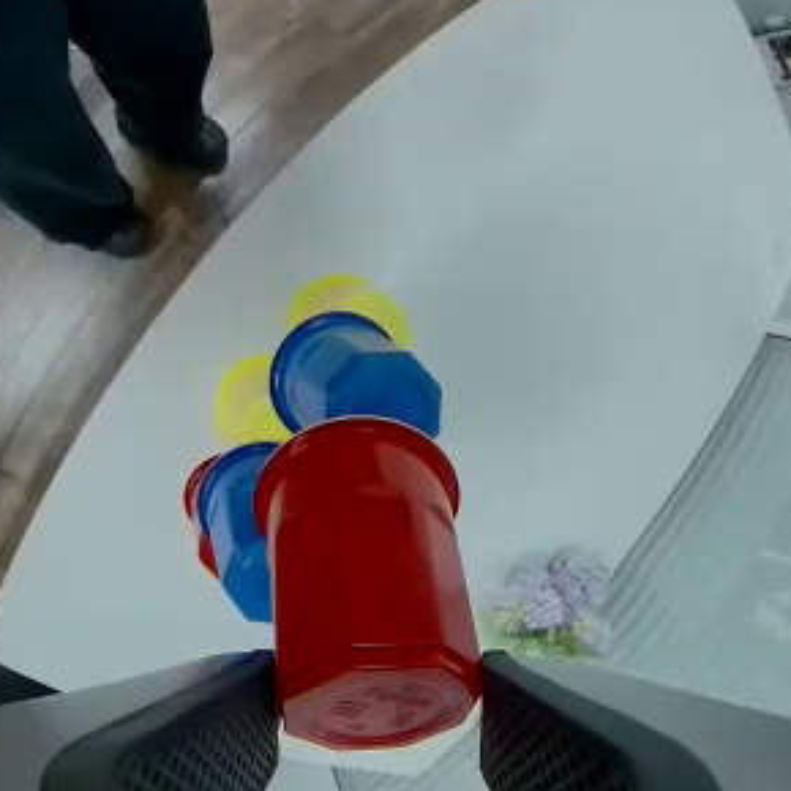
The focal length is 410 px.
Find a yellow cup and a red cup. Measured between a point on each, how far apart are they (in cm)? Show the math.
Yellow cup: pixel (331, 295), depth ≈ 27.4 cm
Red cup: pixel (355, 503), depth ≈ 11.4 cm
Gap across the image ≈ 12.4 cm
Depth gap = 27.4 - 11.4 = 16.0 cm
Distance = sqrt(gap across the image^2 + depth gap^2) = sqrt(12.4^2 + 16.0^2) = 20.2 cm
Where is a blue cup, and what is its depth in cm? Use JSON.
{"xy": [227, 489], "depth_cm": 18.9}
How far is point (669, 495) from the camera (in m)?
0.519
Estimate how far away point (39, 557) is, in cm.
25.9
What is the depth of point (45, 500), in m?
0.251
